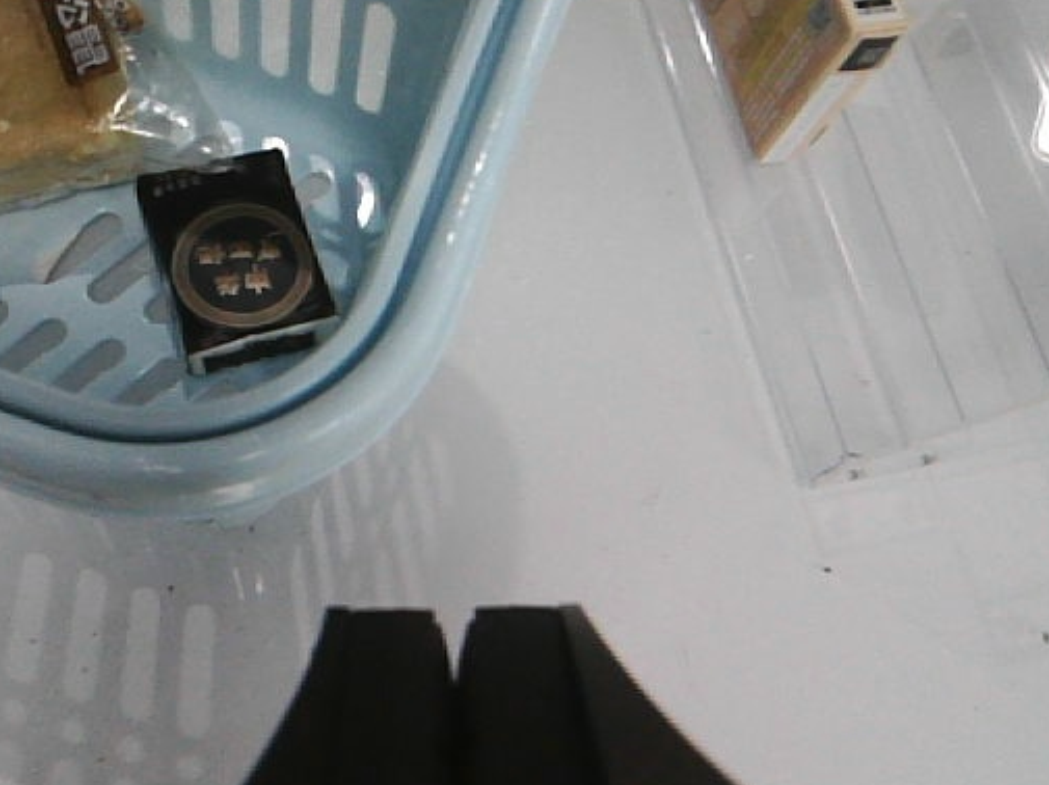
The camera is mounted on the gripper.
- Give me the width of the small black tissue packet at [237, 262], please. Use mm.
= 54
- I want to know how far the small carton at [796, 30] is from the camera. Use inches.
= 16
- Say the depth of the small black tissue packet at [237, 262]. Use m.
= 0.37
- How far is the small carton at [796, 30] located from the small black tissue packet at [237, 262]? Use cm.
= 23
